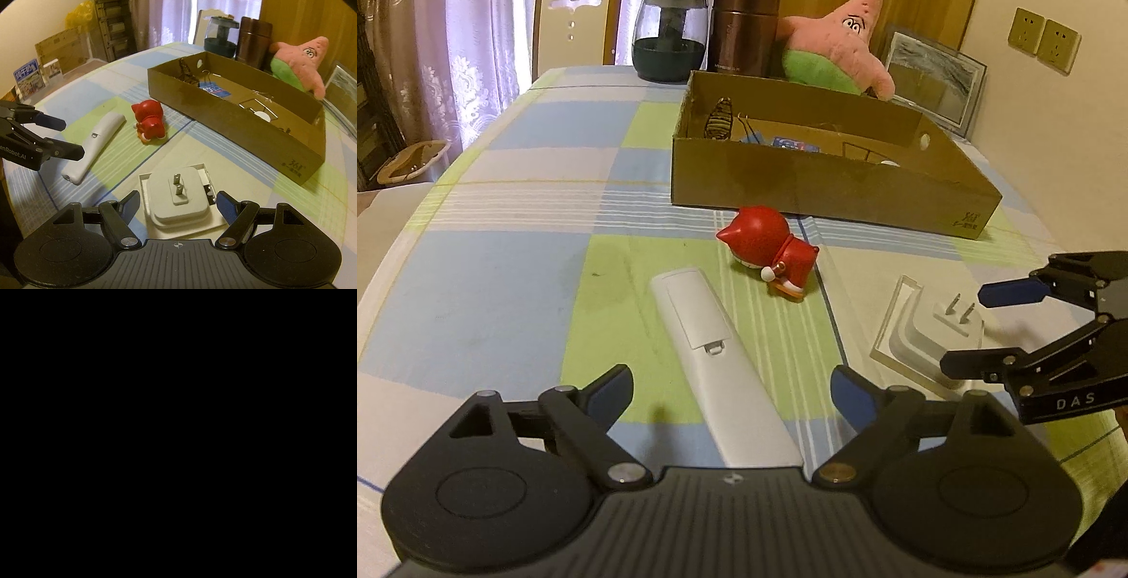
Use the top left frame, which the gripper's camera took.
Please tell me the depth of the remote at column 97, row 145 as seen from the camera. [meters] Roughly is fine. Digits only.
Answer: 0.23
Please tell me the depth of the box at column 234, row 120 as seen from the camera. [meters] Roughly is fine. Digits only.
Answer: 0.23
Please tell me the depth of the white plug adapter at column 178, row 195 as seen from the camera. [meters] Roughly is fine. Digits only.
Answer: 0.16
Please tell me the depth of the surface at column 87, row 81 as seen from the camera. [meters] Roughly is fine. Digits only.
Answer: 0.38
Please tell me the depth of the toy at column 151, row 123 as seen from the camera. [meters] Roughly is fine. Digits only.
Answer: 0.24
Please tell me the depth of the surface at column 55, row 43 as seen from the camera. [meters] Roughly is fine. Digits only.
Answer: 0.86
